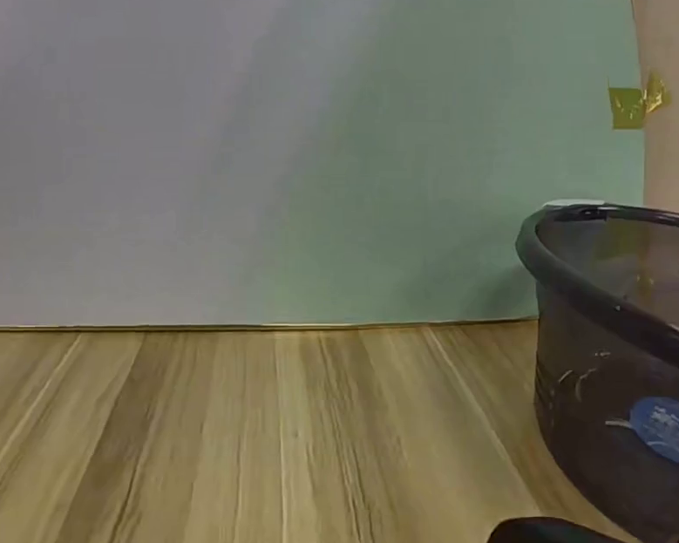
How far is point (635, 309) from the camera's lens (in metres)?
0.238

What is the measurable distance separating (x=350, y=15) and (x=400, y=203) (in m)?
0.198

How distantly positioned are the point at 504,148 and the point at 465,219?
0.088 m

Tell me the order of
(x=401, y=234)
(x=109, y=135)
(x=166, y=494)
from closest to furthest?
(x=166, y=494) → (x=109, y=135) → (x=401, y=234)

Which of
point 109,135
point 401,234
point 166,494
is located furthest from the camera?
point 401,234

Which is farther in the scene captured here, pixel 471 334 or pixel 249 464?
pixel 471 334

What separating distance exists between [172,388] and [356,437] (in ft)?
0.547

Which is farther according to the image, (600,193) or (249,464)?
(600,193)

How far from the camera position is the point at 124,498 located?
28.0 centimetres

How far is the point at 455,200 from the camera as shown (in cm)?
52.5

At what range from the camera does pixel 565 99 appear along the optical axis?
20.61 inches

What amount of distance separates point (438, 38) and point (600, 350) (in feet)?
1.168

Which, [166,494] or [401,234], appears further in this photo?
[401,234]

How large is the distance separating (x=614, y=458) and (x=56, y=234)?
52.6cm

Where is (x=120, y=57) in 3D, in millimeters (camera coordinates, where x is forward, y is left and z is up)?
(428, 205, 217)

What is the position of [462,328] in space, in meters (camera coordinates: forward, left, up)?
(0.556, -0.141, -0.062)

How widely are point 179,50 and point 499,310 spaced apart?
444 millimetres

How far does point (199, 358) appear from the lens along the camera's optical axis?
0.461 metres

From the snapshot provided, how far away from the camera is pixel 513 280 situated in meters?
0.559

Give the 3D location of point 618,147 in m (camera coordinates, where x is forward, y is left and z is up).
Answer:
(0.548, -0.348, 0.147)

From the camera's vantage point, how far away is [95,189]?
45.3cm

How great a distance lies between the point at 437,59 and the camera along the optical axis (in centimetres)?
48.9

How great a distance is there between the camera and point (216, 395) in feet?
1.334
